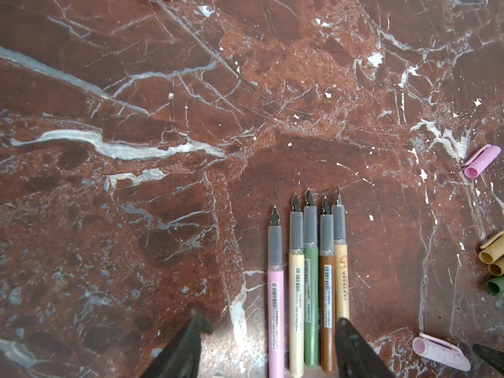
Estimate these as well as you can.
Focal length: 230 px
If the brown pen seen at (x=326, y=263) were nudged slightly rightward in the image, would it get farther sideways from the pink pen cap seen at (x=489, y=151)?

no

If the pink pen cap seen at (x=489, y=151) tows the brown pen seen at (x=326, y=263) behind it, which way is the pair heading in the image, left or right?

right

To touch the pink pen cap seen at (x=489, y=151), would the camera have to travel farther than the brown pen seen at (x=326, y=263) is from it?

yes

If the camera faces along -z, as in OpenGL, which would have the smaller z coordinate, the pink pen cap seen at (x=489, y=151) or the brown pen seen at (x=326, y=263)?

the pink pen cap

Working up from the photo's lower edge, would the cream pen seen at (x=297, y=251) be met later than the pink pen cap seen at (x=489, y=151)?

no

